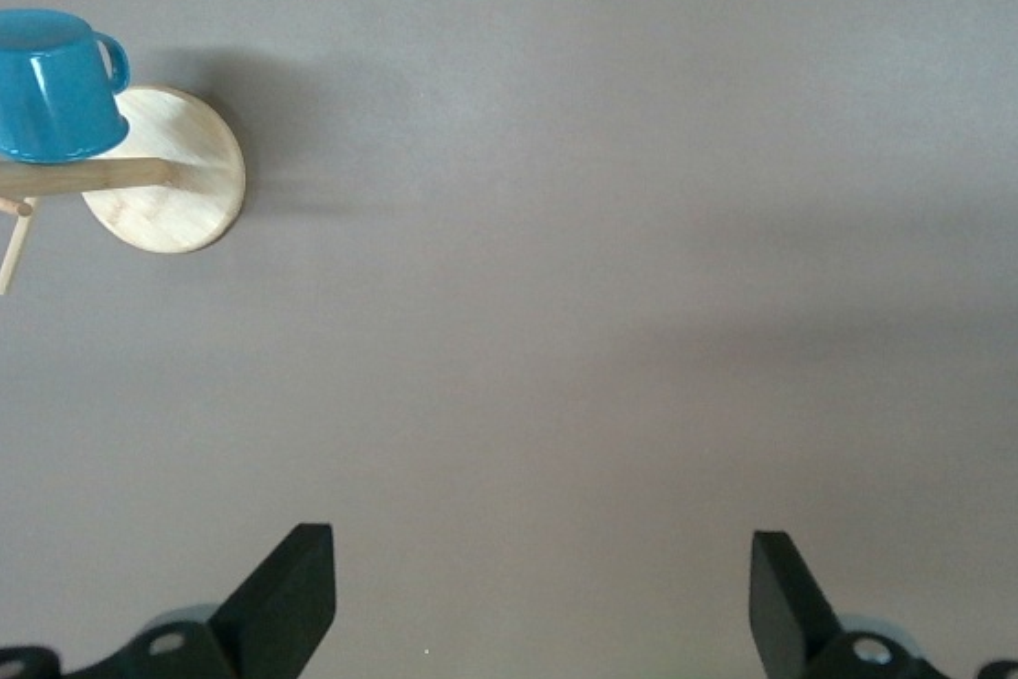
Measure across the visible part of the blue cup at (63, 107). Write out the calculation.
Physical size ≈ 8.7 cm
Edges: (63, 13), (63, 161)
Size in the image = 161 − 13 = 148 px
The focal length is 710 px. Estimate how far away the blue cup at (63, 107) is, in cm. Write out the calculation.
Depth = focal length × physical size ÷ size in the image = 710 × 8.7 ÷ 148 = 41.7 cm
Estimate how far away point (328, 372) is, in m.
0.604
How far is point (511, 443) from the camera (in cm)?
61.8
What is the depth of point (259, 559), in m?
0.645
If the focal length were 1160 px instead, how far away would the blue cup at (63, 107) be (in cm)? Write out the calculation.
Depth = focal length × physical size ÷ size in the image = 1160 × 8.7 ÷ 148 = 68.2 cm
